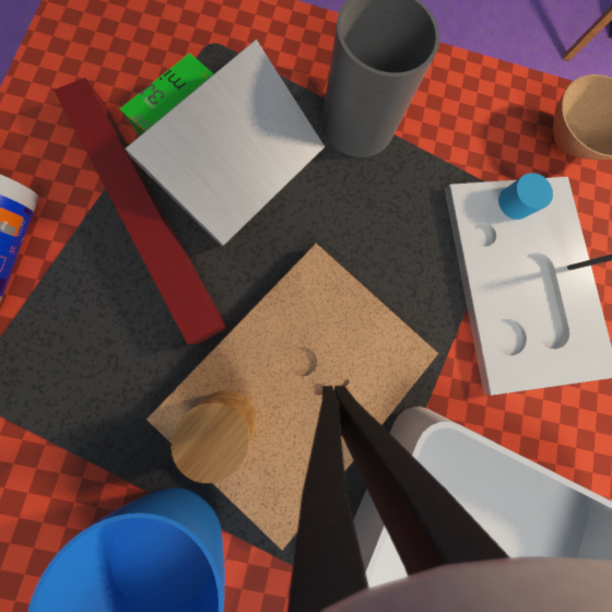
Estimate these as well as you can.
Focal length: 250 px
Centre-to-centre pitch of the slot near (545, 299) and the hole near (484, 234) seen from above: 0.088 m
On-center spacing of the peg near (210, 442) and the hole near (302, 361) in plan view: 0.081 m
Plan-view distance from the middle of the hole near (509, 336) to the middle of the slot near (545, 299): 0.057 m
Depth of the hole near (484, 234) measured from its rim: 0.005 m
